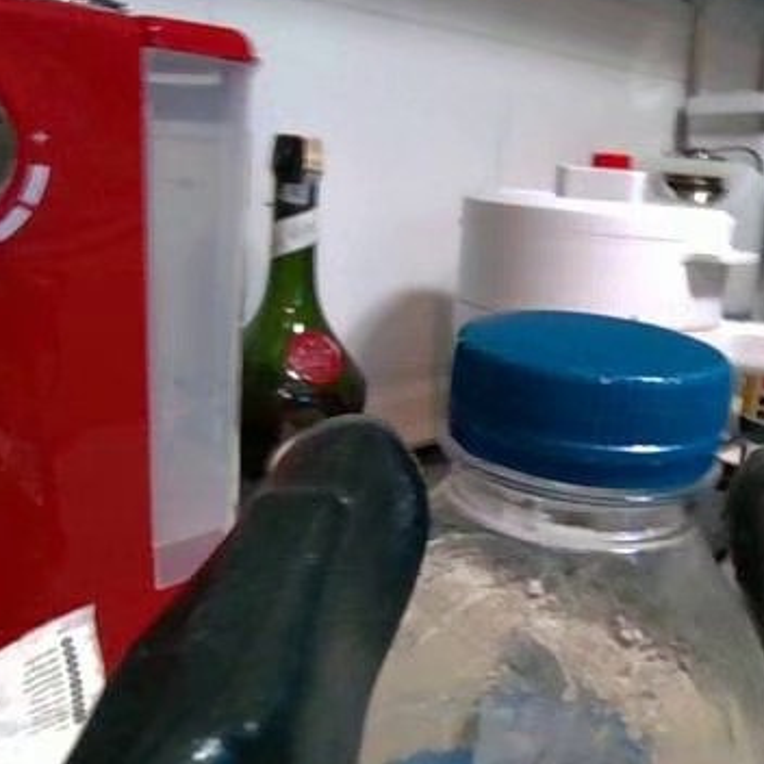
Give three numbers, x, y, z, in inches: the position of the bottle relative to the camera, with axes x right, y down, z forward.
[-4.6, -0.2, 20.8]
